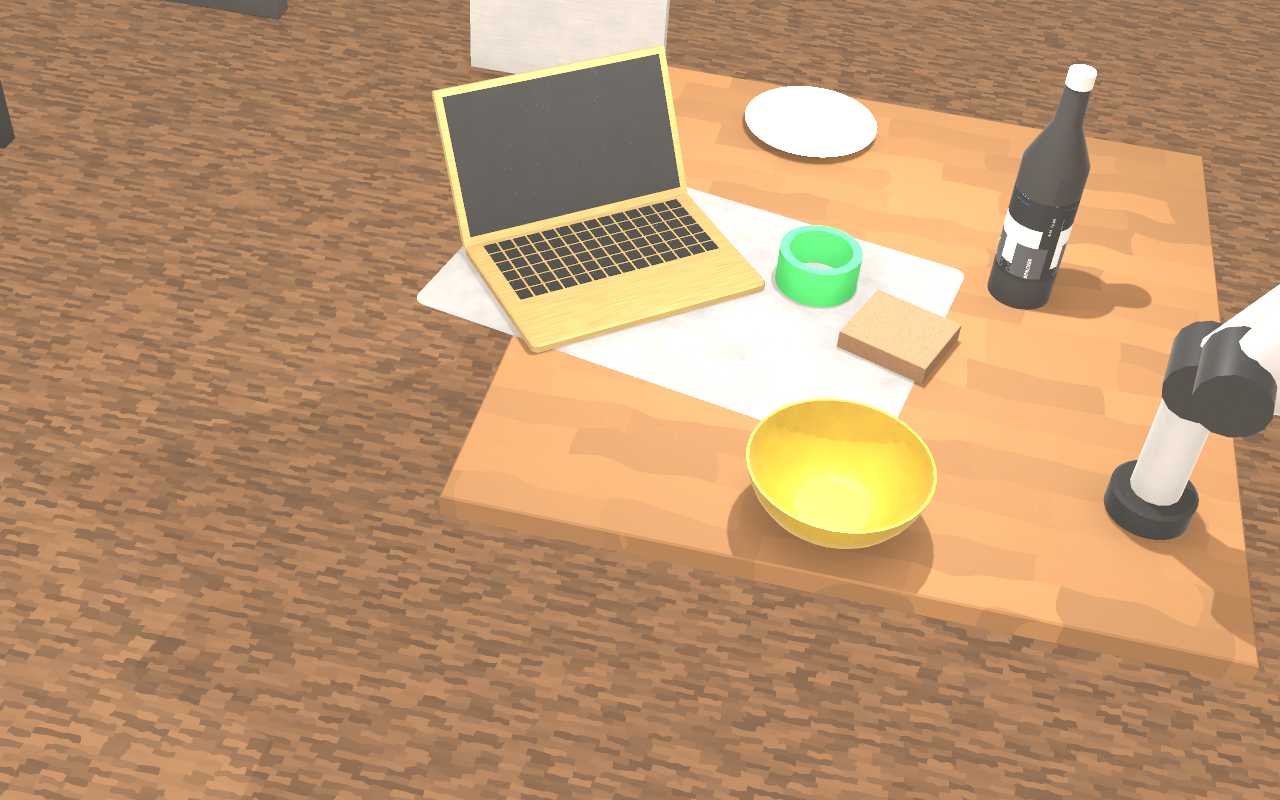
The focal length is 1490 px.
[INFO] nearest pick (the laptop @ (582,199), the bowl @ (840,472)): the bowl
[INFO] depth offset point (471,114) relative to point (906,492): 0.26 m
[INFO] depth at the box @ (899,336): 1.70 m
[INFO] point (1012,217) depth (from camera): 1.73 m
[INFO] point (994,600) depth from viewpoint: 1.45 m
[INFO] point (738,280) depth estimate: 1.78 m
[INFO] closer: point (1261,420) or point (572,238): point (1261,420)
